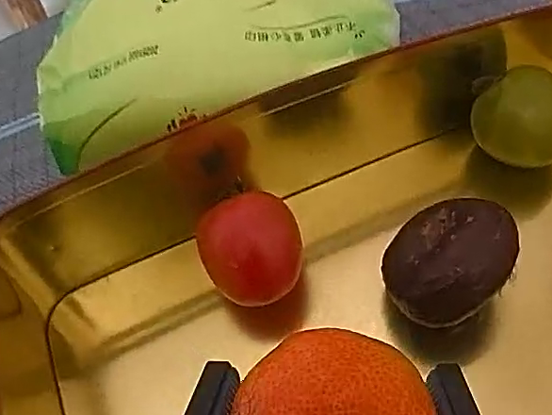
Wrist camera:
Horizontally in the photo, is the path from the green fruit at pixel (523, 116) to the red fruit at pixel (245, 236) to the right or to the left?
left
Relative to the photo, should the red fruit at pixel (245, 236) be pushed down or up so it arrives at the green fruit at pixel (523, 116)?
up
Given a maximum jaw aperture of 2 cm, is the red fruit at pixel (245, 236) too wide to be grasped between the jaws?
yes
